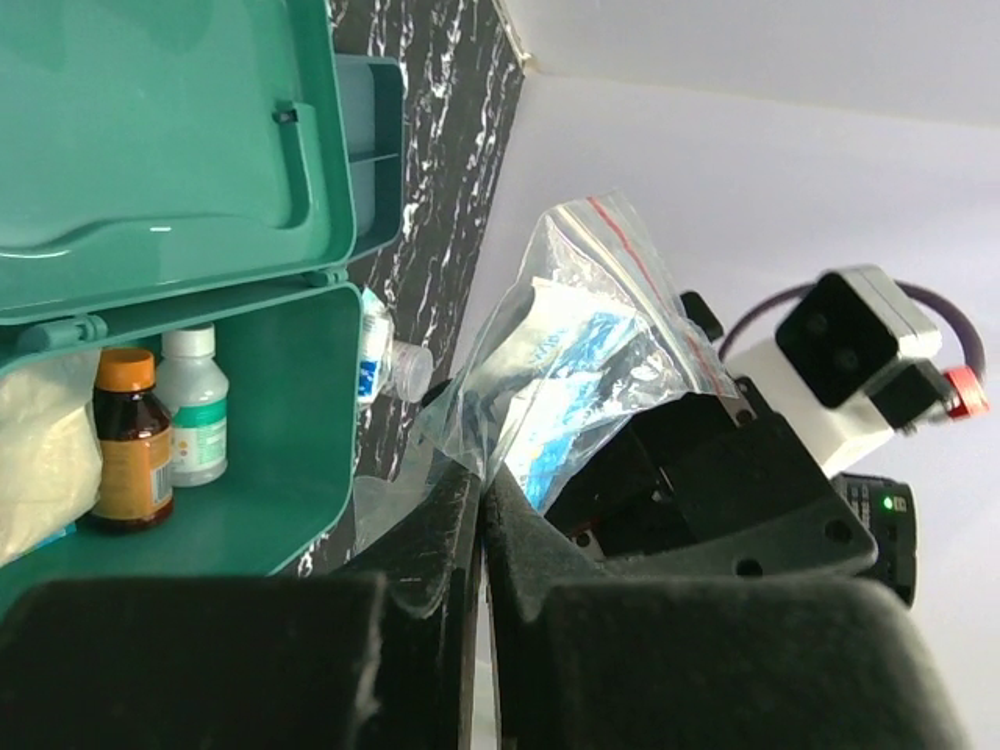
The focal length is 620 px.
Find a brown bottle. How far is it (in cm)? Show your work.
Pixel: (130, 414)
Opposite edges: (130, 349), (130, 530)
Size in the image = 530 - 349 = 181 px
True size ≈ 10.1 cm
Distance from the camera = focal length · true size / size in the image = 620 · 10.1 / 181 = 34.6 cm
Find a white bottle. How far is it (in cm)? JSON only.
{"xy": [192, 386], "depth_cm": 35.8}
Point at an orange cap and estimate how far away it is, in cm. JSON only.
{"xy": [127, 371], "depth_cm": 31.8}
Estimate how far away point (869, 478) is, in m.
0.279
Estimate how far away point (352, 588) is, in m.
0.033
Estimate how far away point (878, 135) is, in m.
0.806
